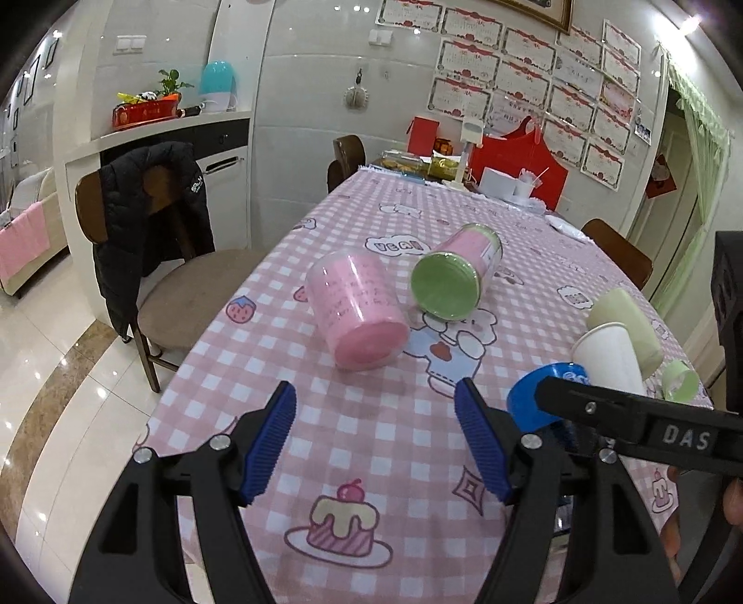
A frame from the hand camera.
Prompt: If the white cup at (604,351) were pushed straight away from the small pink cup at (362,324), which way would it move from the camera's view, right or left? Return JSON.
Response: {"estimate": "right"}

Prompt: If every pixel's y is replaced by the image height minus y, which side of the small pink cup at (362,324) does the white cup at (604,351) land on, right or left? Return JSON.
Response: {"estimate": "right"}

